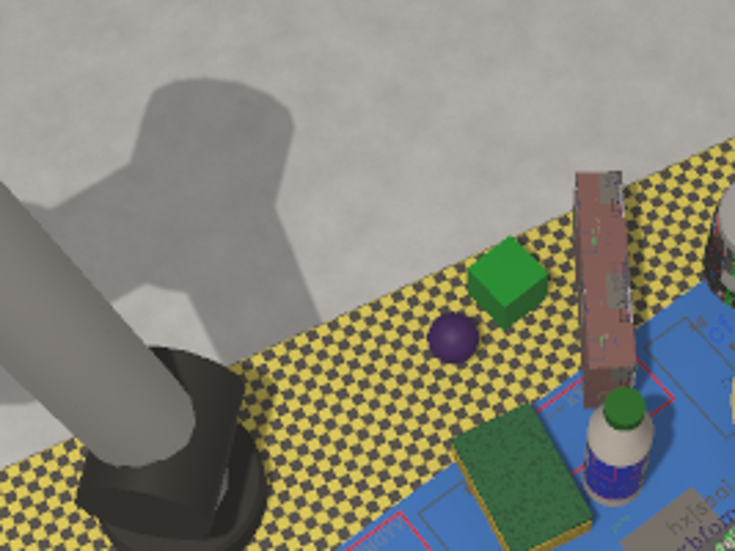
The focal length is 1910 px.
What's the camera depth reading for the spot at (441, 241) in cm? 247 cm
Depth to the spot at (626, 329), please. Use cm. 148 cm
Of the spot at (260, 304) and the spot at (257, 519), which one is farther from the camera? the spot at (260, 304)
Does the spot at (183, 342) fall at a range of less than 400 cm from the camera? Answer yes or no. yes
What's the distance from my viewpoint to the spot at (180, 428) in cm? 137 cm
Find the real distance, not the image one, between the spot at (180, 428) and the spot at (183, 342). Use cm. 106 cm
